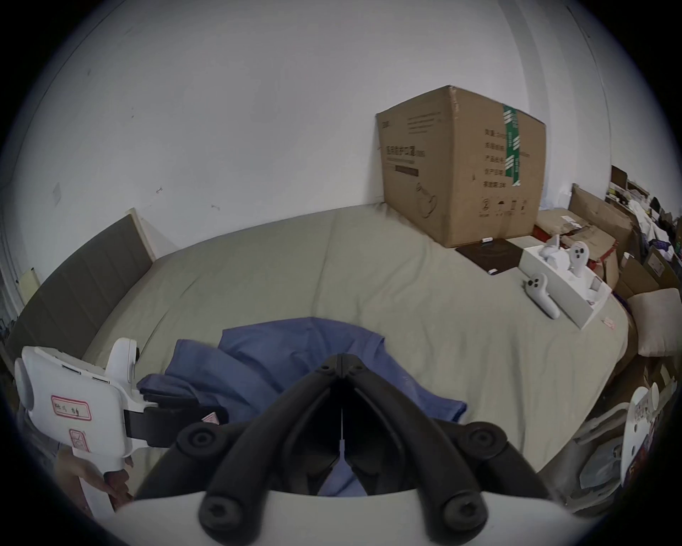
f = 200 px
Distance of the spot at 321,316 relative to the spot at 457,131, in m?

0.57

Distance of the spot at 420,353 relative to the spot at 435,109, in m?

0.63

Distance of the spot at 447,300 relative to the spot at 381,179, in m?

0.84

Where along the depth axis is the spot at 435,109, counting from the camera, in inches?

16

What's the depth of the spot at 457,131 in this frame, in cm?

38

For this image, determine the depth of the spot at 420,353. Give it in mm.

301

